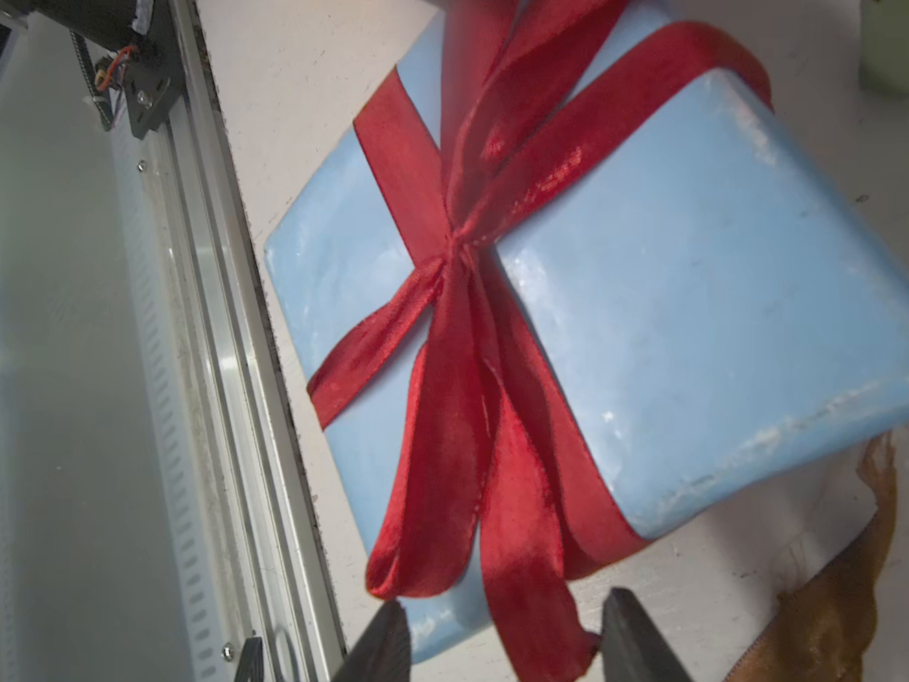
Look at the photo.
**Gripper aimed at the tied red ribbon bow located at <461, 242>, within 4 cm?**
no

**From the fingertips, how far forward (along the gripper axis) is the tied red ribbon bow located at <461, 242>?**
Close to 4.9 cm.

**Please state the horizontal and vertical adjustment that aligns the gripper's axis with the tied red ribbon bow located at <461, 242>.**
Shift 0.2 cm left and 6.0 cm up.

